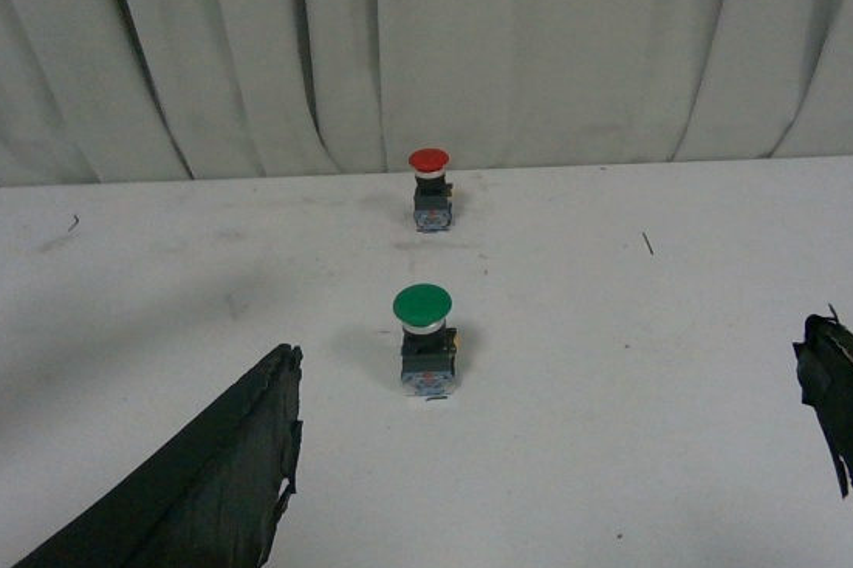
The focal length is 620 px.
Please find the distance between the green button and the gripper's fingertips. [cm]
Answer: 30.1 centimeters
